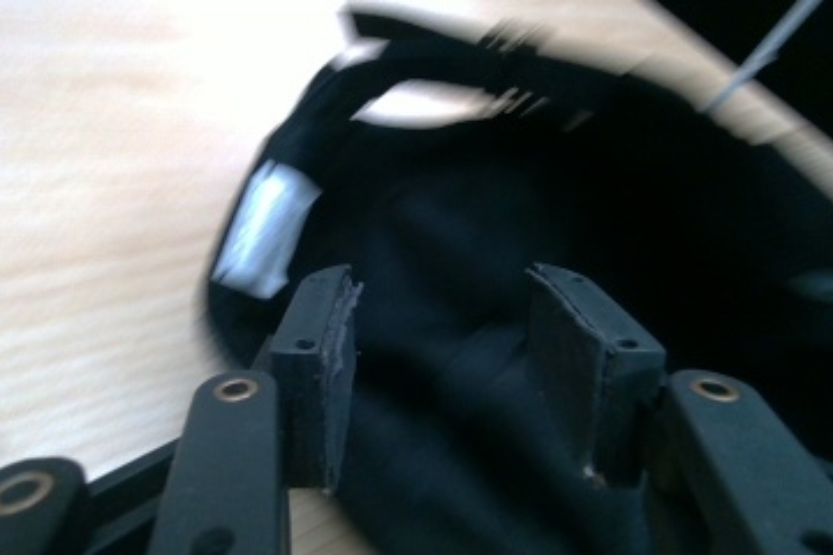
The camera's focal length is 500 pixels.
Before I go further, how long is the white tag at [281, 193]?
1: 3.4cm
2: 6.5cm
1
